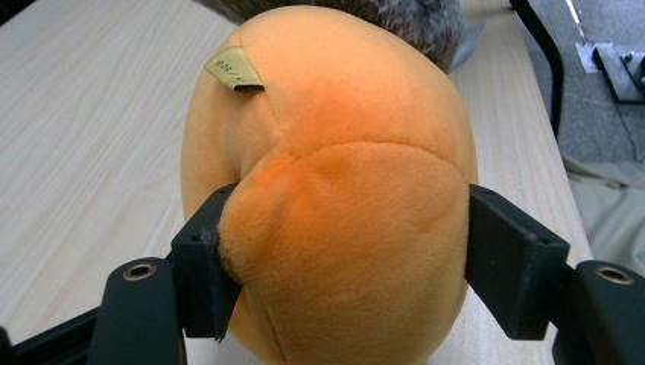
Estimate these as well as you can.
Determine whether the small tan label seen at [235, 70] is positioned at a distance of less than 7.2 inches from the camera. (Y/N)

Y

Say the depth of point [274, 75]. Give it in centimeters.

Roughly 7.7 centimeters.

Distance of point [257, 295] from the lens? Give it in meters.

0.074 meters.

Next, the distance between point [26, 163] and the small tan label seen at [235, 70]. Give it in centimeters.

Straight line: 26.3 centimeters.

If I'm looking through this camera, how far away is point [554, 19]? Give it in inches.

51.0 inches or so.

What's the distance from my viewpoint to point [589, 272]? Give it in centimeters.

6.2 centimeters.

